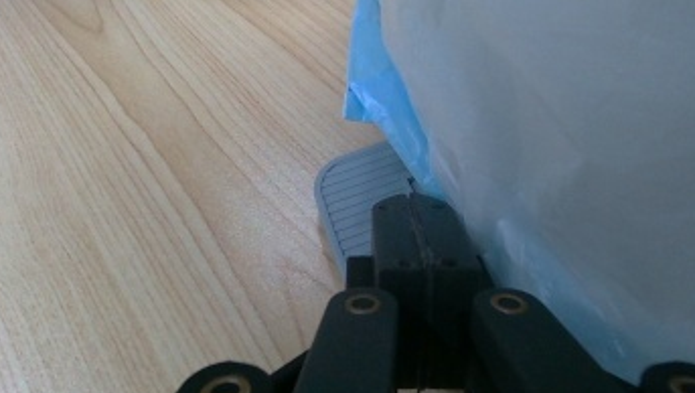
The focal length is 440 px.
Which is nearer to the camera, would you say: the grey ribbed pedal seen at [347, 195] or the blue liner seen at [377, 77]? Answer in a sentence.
Checking the grey ribbed pedal seen at [347, 195] against the blue liner seen at [377, 77], the one with less depth is the blue liner.
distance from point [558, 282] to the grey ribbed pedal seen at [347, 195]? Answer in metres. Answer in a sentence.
The estimated distance from the grey ribbed pedal seen at [347, 195] to point [558, 282] is 0.071 metres.
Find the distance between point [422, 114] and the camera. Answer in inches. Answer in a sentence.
Point [422, 114] lies at roughly 3.8 inches from the camera.
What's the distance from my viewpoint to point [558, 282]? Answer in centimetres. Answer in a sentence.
Point [558, 282] is at a depth of 8.4 centimetres.
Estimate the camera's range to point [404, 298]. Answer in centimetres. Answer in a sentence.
The estimated depth of point [404, 298] from the camera is 7.7 centimetres.
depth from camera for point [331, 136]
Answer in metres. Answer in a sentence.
The distance from the camera to point [331, 136] is 0.158 metres.
